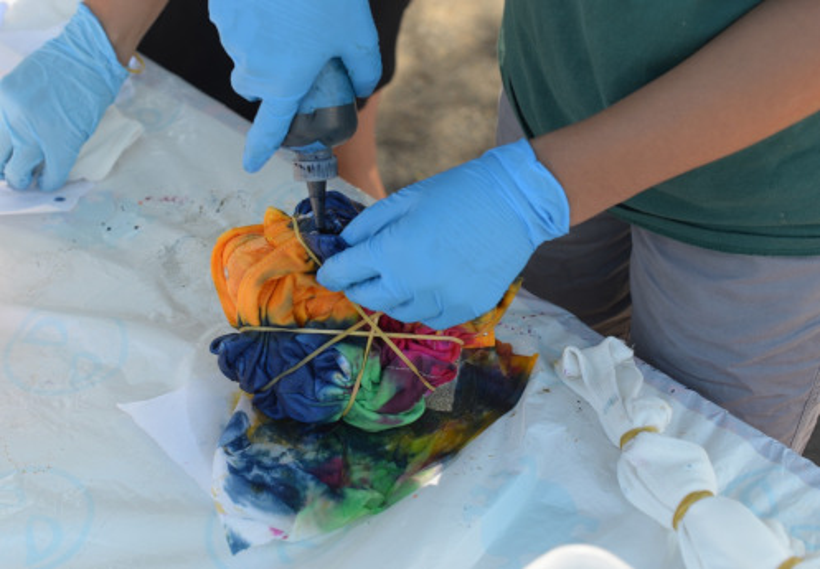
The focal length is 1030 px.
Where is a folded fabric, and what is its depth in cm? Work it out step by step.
Location: (348, 457)
Edges: (216, 507), (523, 388)
Apparent span = √((523 - 216)² + (507 - 388)²) = 329 px
Physical span ≈ 23.8 cm
Depth = focal length · physical span / apparent span = 1030 · 23.8 / 329 = 74.5 cm
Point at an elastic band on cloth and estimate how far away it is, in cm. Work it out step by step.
Location: (350, 333)
Edges: (241, 327), (462, 345)
Apparent span = √((462 - 241)² + (345 - 327)²) = 222 px
Physical span ≈ 16.2 cm
Depth = focal length · physical span / apparent span = 1030 · 16.2 / 222 = 75.2 cm
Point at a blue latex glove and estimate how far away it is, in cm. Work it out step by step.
Location: (451, 238)
Edges: (329, 287), (560, 185)
Apparent span = √((560 - 329)² + (287 - 185)²) = 253 px
Physical span ≈ 17.3 cm
Depth = focal length · physical span / apparent span = 1030 · 17.3 / 253 = 70.4 cm
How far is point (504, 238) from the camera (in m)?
0.71
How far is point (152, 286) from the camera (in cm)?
89.7
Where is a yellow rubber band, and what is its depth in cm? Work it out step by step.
Location: (355, 333)
Edges: (238, 329), (462, 340)
Apparent span = √((462 - 238)² + (340 - 329)²) = 224 px
Physical span ≈ 16.5 cm
Depth = focal length · physical span / apparent span = 1030 · 16.5 / 224 = 75.9 cm
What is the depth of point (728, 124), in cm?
65.5
